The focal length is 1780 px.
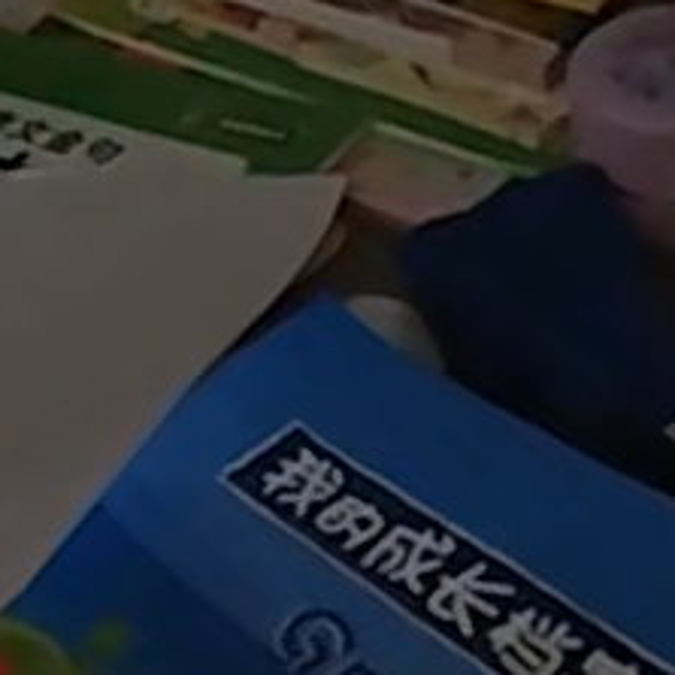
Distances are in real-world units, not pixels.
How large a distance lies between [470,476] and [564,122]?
0.583 ft

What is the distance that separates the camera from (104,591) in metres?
0.436

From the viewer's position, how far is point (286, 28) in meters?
0.729

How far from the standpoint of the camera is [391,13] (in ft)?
2.309

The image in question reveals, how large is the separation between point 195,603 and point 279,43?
349 millimetres

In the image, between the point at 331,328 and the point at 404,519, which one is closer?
the point at 404,519

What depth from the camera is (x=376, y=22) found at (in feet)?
2.334

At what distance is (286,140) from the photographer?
66.7 cm

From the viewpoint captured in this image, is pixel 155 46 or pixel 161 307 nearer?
pixel 161 307

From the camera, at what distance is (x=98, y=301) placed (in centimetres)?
65.3

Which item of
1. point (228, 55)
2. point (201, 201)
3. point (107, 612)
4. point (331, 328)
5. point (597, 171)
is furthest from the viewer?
point (228, 55)

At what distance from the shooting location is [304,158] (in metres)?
0.668

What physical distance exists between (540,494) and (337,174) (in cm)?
18.8

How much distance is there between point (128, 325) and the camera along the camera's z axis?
662 millimetres

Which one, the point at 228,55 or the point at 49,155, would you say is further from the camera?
the point at 228,55

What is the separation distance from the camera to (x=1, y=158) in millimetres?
683

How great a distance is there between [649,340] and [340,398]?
9.8 centimetres

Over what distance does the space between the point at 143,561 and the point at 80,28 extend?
0.430 meters

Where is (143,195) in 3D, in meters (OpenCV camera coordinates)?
(-0.072, -0.053, 0.662)

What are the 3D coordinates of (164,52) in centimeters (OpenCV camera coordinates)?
(-7.4, -12.2, 76.0)

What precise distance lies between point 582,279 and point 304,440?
13.5 centimetres

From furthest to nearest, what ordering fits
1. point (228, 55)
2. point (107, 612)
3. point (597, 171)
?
1. point (228, 55)
2. point (597, 171)
3. point (107, 612)

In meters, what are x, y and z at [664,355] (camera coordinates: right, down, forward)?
(0.098, 0.005, 0.536)
